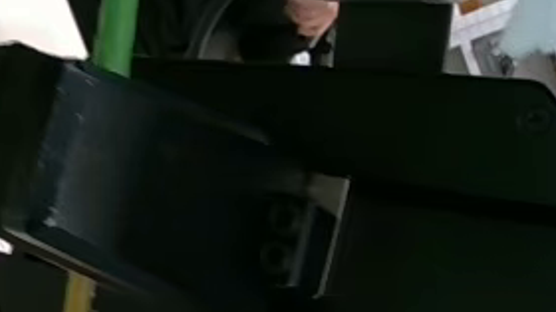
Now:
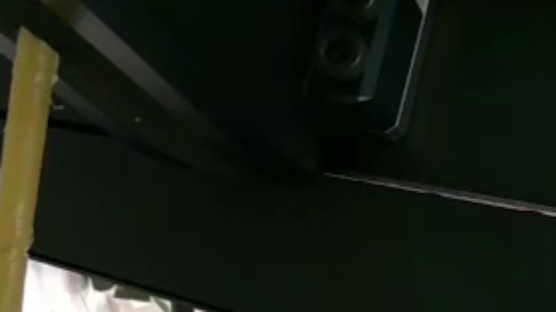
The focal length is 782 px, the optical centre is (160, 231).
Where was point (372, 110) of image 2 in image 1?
[299, 290]
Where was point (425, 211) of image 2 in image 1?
out of view
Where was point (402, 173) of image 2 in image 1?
out of view
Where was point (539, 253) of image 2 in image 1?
out of view
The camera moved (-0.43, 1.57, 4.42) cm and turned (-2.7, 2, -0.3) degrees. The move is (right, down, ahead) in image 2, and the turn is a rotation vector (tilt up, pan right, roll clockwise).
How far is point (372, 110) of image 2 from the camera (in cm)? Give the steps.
Same point in image 1: (299, 290)
Lens distortion: small
With the camera's turn undone = (299, 290) rotated by (2.7, -2, 0.3) degrees = (270, 253)
Shift in y = 253 - 110 = 143 px
Pixels from centre = 253 - 231 = 22 px
Depth = (focal length * move down - pixels from centre * move ahead) / shift = (782 * 1.57 - 22 * 4.42) / 143 = (1227.74 - 97.24) / 143 = 1130.5 / 143 = 7.9 cm
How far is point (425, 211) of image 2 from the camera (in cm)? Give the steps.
Same point in image 1: out of view, so can't triangulate
Estimated depth ~ 8.2 cm
